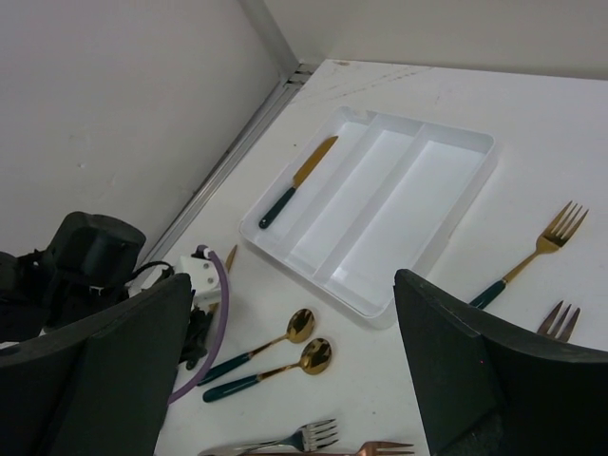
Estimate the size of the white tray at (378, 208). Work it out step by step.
Actual size: about 27.0 cm
Opposite edges: (310, 282), (419, 122)
Size in pixels = sqrt((419 - 310)^2 + (282 - 122)^2) = 194 px
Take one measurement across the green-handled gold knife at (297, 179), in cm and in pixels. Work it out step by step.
Actual size: about 19.2 cm
Opposite edges: (260, 227), (332, 136)
Size in pixels = sqrt((332 - 260)^2 + (227 - 136)^2) = 116 px
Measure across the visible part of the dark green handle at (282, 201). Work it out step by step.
Actual size: about 8.0 cm
Opposite edges: (261, 227), (294, 188)
Size in pixels = sqrt((294 - 261)^2 + (227 - 188)^2) = 51 px
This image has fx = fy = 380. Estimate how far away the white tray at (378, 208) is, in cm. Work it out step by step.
Distance from the camera = focal length * actual size / size in pixels = 380 * 27.0 / 194 = 52.9 cm
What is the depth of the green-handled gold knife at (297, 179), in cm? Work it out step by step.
Distance from the camera = focal length * actual size / size in pixels = 380 * 19.2 / 116 = 62.9 cm
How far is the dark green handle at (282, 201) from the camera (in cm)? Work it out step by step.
Distance from the camera = focal length * actual size / size in pixels = 380 * 8.0 / 51 = 59.6 cm
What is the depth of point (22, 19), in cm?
53.7
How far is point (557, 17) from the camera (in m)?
0.432
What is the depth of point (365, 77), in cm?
67.2
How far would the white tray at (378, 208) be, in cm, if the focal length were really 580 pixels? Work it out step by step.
Distance from the camera = focal length * actual size / size in pixels = 580 * 27.0 / 194 = 80.7 cm
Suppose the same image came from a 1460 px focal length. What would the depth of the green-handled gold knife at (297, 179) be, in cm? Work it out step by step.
Distance from the camera = focal length * actual size / size in pixels = 1460 * 19.2 / 116 = 241.7 cm
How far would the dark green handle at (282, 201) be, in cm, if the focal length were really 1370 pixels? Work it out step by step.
Distance from the camera = focal length * actual size / size in pixels = 1370 * 8.0 / 51 = 214.9 cm
